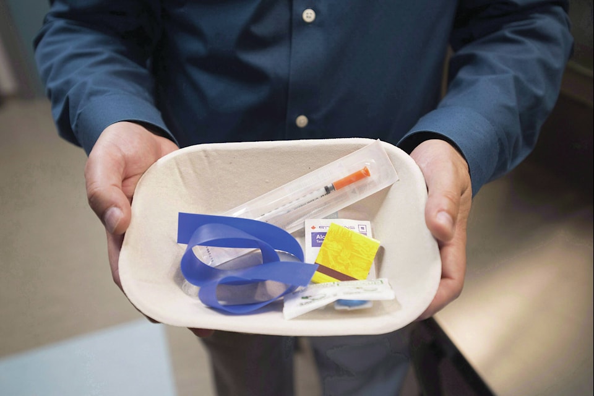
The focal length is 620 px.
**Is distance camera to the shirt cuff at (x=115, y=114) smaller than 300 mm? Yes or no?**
no

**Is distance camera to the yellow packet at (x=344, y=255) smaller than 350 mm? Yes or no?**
no

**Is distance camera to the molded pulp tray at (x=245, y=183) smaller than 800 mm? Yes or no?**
yes

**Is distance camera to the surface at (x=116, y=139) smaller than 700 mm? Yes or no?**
yes

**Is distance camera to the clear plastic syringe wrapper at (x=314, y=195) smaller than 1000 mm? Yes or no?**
yes

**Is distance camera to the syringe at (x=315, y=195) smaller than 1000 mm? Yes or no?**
yes

